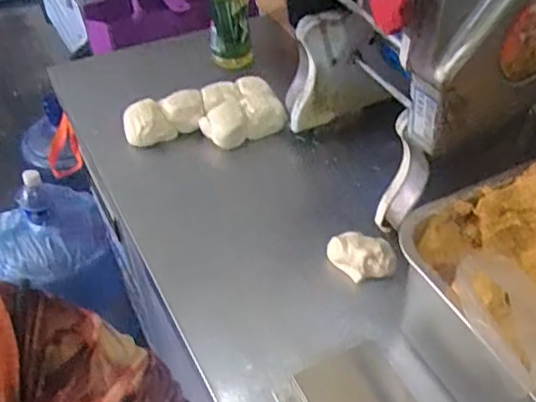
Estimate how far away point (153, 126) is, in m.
0.827
